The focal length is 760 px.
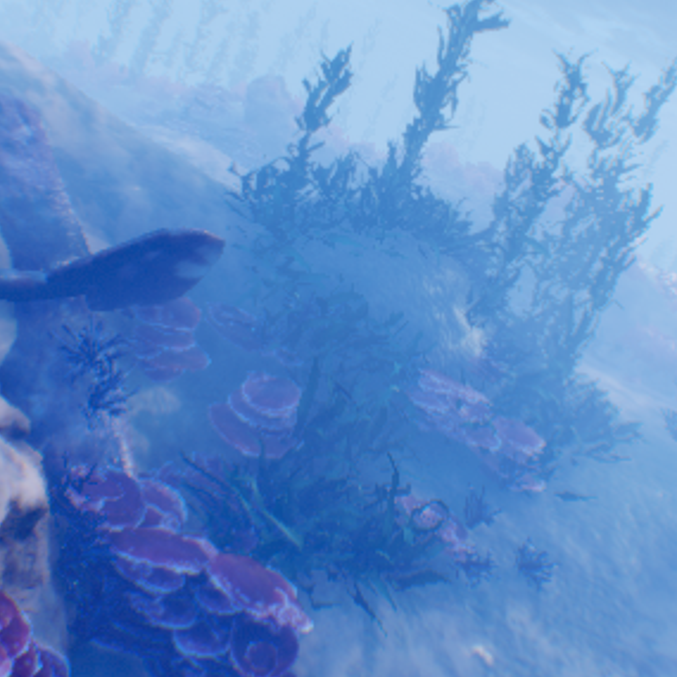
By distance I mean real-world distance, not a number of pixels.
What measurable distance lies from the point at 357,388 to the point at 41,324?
462 cm

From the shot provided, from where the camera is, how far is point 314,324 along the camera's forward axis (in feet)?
39.1

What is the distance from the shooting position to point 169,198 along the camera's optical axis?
11.8 metres

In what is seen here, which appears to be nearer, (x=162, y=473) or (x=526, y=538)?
(x=162, y=473)

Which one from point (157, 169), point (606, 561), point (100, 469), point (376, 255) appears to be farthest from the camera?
point (376, 255)

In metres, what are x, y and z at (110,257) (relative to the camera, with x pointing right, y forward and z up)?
(-2.39, 8.13, 0.92)

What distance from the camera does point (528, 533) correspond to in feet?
36.8

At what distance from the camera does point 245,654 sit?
7.06m

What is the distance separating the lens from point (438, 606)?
9.52m

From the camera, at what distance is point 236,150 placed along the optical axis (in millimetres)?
22686

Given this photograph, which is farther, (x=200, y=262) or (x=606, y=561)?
(x=606, y=561)

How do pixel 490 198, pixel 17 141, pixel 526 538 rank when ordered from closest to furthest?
pixel 17 141 → pixel 526 538 → pixel 490 198

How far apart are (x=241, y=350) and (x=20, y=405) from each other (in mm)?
4097

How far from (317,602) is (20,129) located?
6343 millimetres

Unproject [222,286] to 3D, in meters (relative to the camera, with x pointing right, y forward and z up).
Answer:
(-1.76, 11.77, 0.89)

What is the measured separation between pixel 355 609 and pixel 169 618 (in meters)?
2.50

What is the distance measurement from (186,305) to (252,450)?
2.09 m

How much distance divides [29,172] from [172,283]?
2086 mm

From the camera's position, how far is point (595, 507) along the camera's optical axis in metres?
12.2

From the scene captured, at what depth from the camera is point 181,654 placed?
23.9 feet

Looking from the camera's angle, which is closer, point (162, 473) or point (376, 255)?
point (162, 473)

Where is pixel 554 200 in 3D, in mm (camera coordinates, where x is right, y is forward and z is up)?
(7353, 24990, 4775)

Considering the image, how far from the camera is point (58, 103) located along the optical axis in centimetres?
1160
